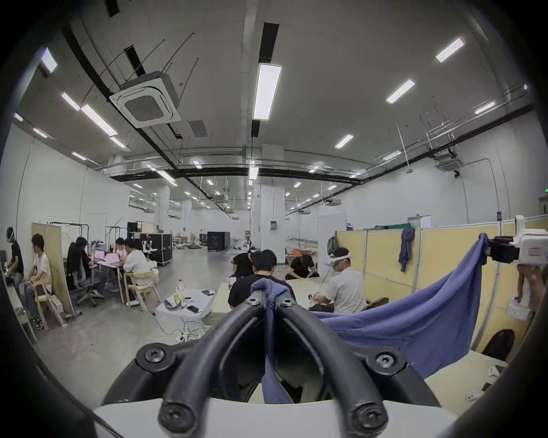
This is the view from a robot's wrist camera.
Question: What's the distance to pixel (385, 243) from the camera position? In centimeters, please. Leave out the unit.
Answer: 187.9

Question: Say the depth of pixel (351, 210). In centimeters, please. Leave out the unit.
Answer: 871.4

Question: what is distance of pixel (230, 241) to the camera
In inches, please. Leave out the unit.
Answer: 309.3

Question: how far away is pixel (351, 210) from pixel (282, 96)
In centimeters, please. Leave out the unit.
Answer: 714.8

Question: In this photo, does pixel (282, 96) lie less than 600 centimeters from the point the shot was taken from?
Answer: yes

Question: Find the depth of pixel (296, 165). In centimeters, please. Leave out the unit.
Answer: 718.7

